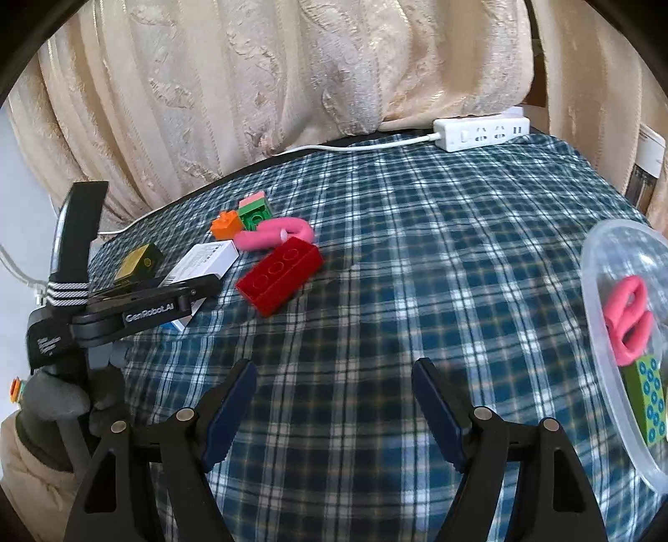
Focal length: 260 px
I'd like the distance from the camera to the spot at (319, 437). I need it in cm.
12.5cm.
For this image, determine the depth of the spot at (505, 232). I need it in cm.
17.9cm.
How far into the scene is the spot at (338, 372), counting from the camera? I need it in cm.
14.8cm.
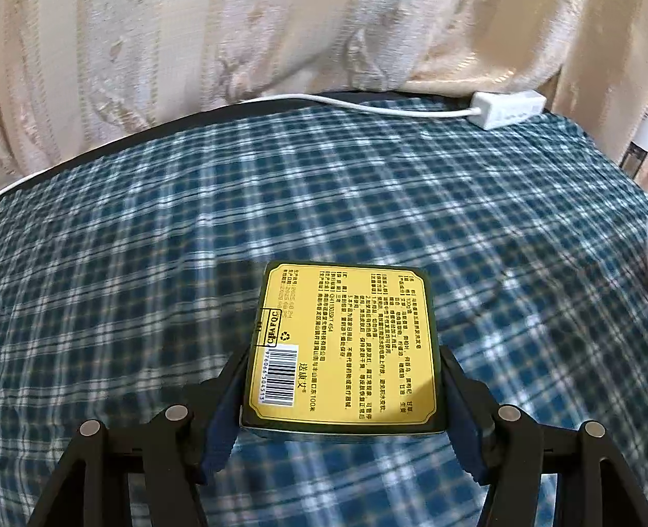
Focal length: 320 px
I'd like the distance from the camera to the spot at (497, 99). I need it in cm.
32.1cm.
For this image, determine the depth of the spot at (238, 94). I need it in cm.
35.7cm.
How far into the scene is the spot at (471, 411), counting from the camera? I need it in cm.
7.1cm.
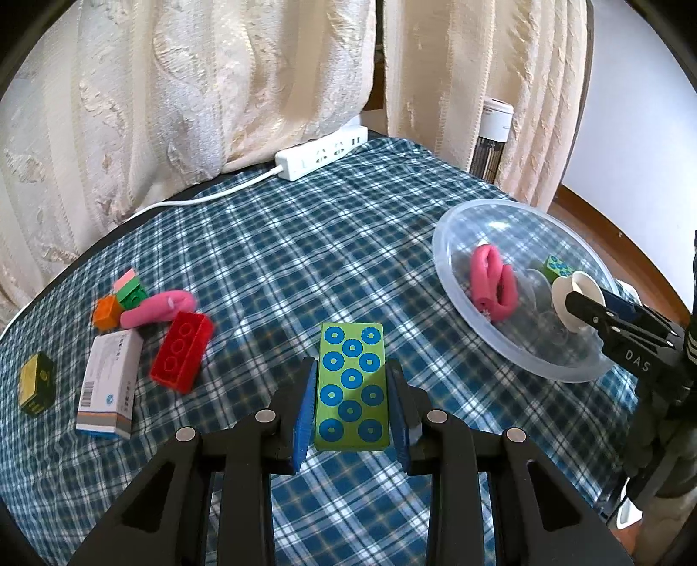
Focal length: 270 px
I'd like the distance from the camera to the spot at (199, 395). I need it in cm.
17.1cm.
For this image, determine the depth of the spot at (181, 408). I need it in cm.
16.2cm.
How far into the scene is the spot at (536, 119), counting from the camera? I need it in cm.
69.5cm.
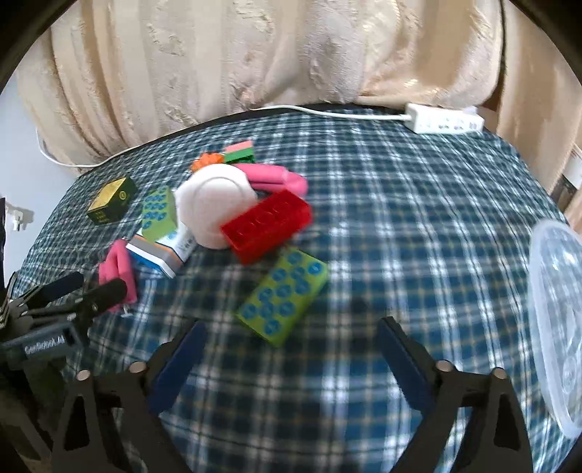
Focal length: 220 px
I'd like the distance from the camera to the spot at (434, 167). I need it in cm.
21.6cm.
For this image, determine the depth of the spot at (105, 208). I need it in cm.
21.7cm.
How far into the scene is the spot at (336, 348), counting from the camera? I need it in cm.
12.3cm.
